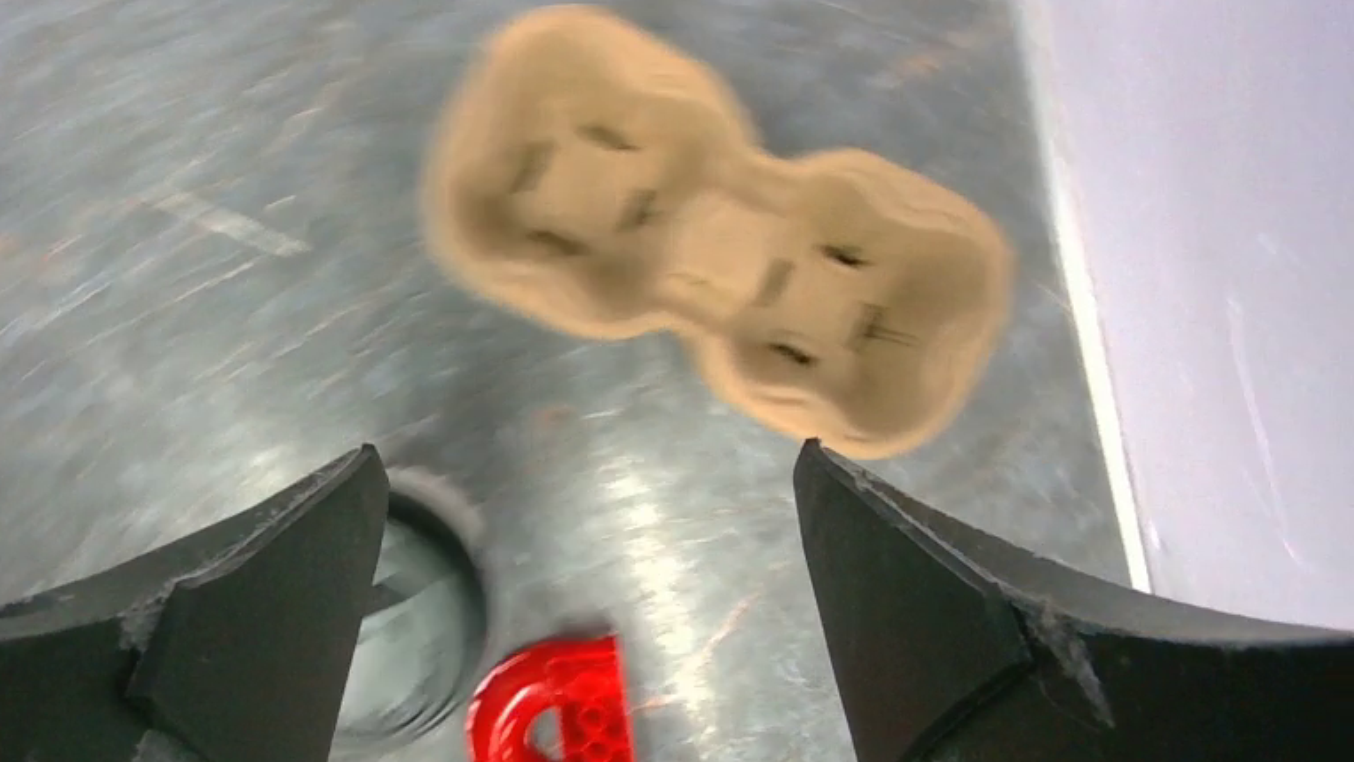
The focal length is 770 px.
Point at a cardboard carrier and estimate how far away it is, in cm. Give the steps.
Pixel: (719, 251)
Edges: (446, 104), (981, 372)
Span in the image = sqrt((981 - 446)^2 + (372 - 104)^2) = 598 px
Physical span ≈ 21.7 cm
Depth = focal length * physical span / span in the image = 770 * 21.7 / 598 = 27.9 cm
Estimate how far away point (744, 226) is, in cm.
27.8
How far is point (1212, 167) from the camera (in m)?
0.321
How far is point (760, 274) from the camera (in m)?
0.282
